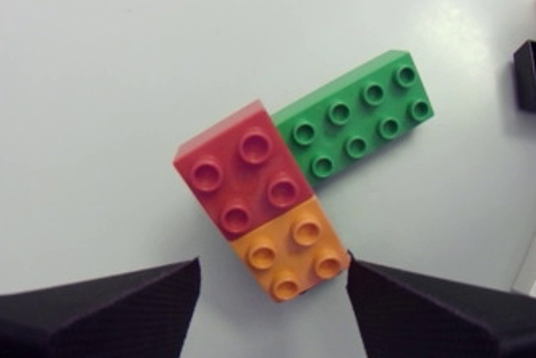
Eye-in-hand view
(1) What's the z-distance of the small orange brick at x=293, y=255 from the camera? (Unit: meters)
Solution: I'd say 0.116 meters.
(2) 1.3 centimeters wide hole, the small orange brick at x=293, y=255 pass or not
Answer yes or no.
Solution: No
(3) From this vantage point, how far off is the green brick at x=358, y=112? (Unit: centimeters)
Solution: Its depth is about 14.3 centimeters.
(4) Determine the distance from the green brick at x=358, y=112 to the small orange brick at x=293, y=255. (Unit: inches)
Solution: The distance is about 2.5 inches.
